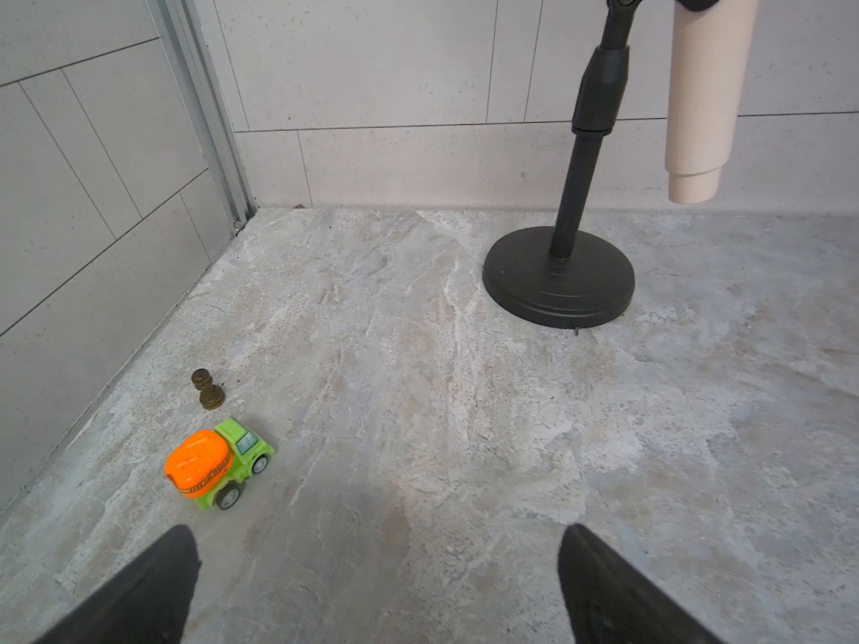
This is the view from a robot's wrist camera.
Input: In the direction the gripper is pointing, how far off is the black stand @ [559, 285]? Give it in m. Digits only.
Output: 0.214
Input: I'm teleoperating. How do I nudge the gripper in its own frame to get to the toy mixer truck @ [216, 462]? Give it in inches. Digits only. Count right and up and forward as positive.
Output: [-3.2, -2.3, 3.4]
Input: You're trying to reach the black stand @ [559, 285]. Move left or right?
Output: right
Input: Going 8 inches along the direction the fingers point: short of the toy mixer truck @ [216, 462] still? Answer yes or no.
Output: No
